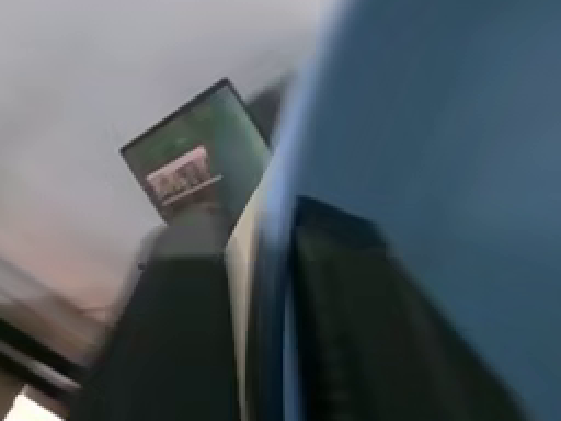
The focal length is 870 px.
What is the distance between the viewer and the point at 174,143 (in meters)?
1.048

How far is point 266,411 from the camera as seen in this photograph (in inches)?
3.17

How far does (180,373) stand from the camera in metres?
0.071

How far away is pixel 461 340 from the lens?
0.255 ft

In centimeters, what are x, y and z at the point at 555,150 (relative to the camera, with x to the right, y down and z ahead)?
(4.6, -1.0, 15.2)

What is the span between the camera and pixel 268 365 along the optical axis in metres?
0.082

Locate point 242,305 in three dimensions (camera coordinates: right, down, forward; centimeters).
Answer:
(-0.4, 0.9, 8.1)

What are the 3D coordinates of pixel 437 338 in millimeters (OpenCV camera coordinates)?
(13, 11, 76)

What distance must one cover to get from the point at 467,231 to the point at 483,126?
0.018m

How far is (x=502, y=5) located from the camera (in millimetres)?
143

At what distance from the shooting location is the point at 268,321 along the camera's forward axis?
3.26 inches

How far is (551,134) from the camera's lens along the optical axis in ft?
0.499

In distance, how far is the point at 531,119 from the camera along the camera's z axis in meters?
0.149
